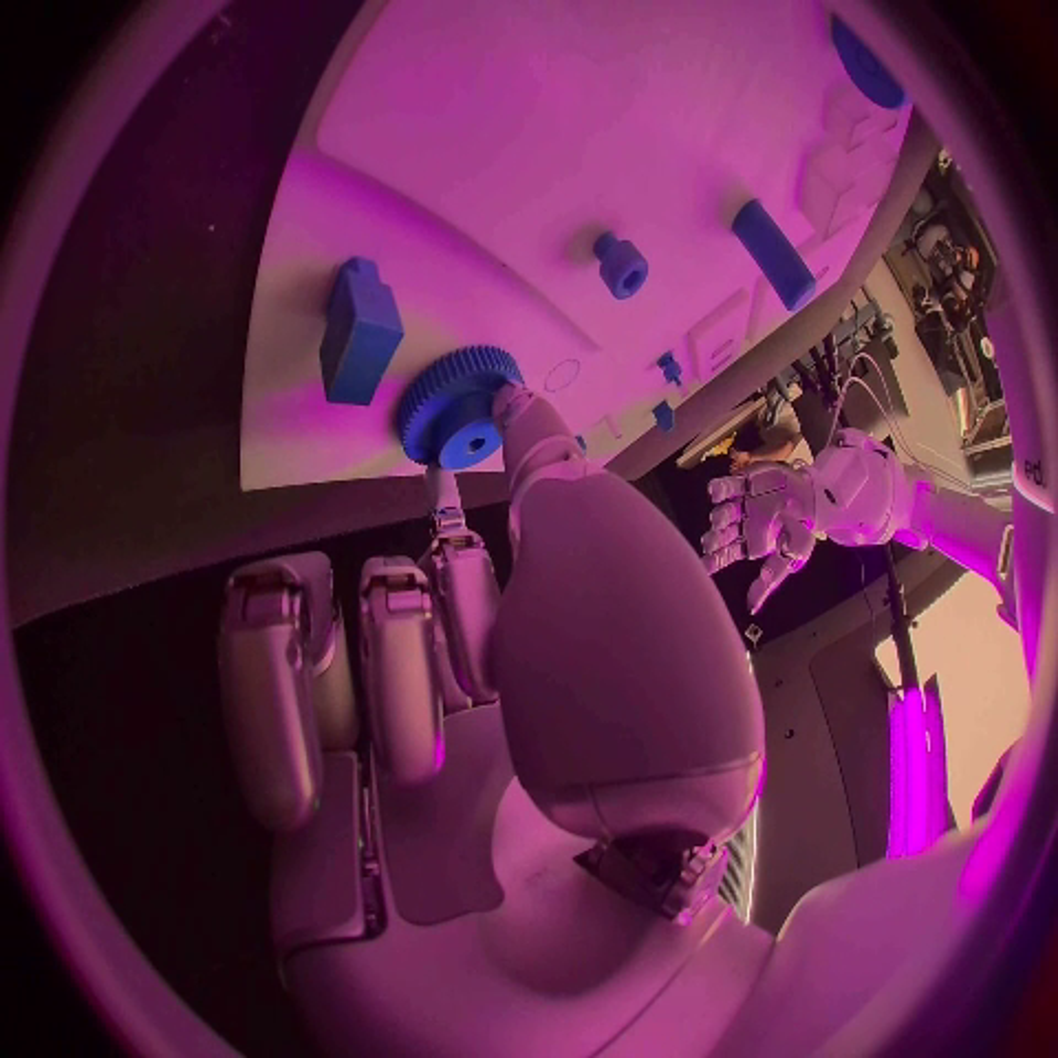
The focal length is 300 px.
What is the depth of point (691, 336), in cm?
17.5
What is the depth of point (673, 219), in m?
0.074
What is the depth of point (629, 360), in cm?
17.1
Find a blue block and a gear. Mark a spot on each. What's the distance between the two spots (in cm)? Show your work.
Blue block: at (362, 329), depth: about 5.0 cm
Gear: at (459, 406), depth: about 11.2 cm
Difference across the image: about 1.0 cm
Depth difference = 11.2 - 5.0 = 6.2 cm
Distance = sqrt(difference across the image^2 + depth difference^2) = sqrt(1.0^2 + 6.2^2) = 6.3 cm
